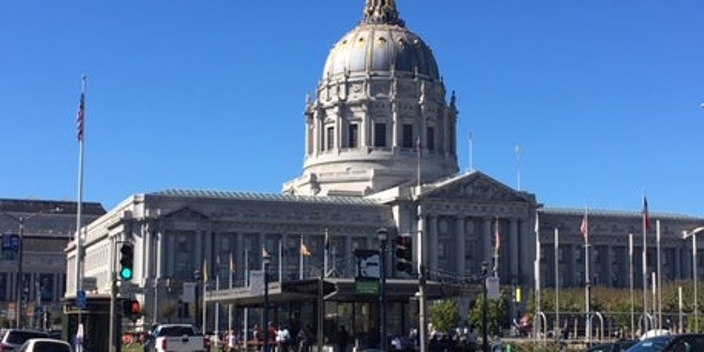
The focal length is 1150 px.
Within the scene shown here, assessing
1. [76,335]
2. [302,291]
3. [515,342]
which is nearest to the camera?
[76,335]

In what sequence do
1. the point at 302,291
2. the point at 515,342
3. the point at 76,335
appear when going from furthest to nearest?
the point at 515,342
the point at 302,291
the point at 76,335

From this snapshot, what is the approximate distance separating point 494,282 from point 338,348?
66.6 feet

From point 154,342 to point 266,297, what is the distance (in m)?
8.27

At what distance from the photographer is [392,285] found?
53336 mm

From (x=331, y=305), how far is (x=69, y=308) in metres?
21.3

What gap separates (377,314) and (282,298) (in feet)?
17.5

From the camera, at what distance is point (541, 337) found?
79393 mm

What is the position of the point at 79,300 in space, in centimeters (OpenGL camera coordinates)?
(-1047, -478, -4441)

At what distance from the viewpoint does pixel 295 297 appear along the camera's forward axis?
57.3m

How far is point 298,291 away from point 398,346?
5542mm

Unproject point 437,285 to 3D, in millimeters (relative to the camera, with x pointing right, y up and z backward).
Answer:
(4025, -5152, -54227)

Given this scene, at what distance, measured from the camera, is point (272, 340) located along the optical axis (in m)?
58.3

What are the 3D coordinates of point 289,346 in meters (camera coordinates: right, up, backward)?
(-3.16, -8.67, -58.48)

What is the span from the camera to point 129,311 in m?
41.3

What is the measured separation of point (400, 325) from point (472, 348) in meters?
6.98

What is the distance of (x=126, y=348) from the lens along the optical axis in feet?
231

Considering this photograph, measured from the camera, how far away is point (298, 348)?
59559mm

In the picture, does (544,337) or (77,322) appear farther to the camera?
(544,337)

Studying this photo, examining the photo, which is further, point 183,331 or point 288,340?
point 288,340

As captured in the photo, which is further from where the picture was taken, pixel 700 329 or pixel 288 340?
pixel 700 329

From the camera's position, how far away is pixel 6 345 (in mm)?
40655

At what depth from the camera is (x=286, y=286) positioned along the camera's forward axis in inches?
2077
